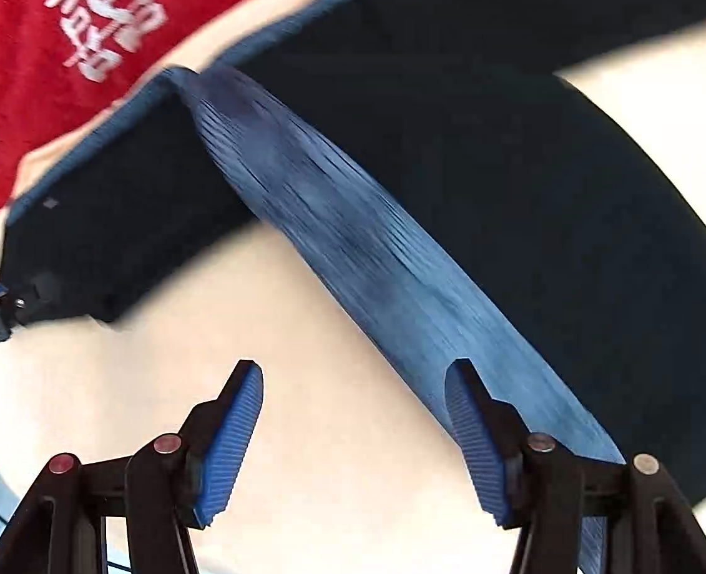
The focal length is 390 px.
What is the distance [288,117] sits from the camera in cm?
18.1

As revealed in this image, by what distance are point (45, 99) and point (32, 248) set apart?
0.606ft

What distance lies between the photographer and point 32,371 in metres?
0.370

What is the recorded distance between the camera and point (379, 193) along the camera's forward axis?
160 mm

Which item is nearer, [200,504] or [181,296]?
[200,504]

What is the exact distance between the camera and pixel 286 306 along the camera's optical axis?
22.2 centimetres

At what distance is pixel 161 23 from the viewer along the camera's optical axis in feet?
0.884

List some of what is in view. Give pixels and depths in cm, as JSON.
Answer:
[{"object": "waistband", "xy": [362, 245], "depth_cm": 16.1}, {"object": "pants", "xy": [581, 195], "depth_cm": 15.6}]

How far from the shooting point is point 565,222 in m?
0.157

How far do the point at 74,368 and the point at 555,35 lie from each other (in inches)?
20.25

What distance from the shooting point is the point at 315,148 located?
0.171m

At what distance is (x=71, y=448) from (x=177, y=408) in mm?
237

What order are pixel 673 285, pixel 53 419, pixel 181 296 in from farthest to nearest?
pixel 53 419 > pixel 181 296 > pixel 673 285

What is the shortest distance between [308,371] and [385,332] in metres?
0.074

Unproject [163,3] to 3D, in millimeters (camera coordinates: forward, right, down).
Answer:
(249, -176, -258)

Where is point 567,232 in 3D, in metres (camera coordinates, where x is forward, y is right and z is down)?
(0.156, 0.099, -0.024)

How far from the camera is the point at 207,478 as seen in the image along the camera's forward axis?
2.71 inches

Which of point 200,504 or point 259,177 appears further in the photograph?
point 259,177
